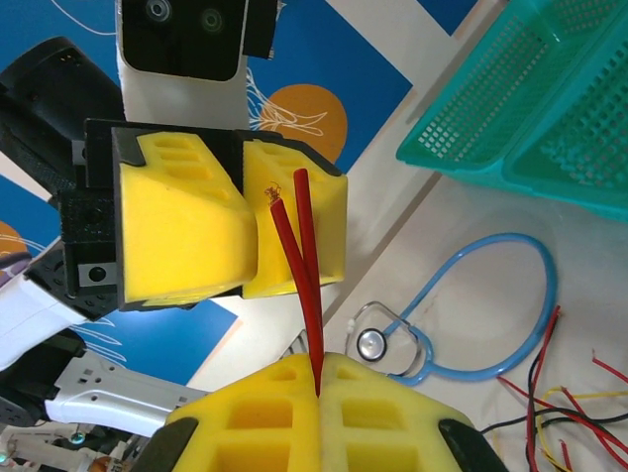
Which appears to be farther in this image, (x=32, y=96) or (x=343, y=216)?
(x=32, y=96)

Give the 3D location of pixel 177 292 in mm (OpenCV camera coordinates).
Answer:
(-31, 13, 88)

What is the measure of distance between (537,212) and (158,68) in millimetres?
459

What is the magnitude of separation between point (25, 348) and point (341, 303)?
1.747 ft

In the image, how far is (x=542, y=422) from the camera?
32.4 centimetres

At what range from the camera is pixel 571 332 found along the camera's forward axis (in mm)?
350

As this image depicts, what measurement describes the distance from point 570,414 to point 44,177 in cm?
40.5

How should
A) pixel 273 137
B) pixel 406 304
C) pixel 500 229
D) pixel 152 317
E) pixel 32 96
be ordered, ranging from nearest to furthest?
pixel 273 137 < pixel 32 96 < pixel 500 229 < pixel 406 304 < pixel 152 317

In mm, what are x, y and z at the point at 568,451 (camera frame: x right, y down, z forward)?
(196, 167, 298)

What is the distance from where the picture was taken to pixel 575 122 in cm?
38.6

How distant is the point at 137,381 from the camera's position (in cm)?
42.0

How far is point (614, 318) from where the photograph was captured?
0.33 metres

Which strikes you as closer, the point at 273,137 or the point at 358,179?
the point at 273,137

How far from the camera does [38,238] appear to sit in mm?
637

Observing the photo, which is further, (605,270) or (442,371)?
(442,371)

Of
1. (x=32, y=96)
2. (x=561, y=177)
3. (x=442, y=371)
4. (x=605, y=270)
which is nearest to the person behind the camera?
(x=32, y=96)

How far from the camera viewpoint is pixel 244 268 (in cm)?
8.4

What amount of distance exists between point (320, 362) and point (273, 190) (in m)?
0.05

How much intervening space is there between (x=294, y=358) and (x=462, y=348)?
40.2 cm

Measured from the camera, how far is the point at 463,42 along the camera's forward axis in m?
0.70

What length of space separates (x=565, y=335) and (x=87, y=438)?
1303 millimetres

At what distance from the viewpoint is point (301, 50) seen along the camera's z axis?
64.9 cm

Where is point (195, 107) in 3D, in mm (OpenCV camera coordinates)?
(-48, -52, 156)
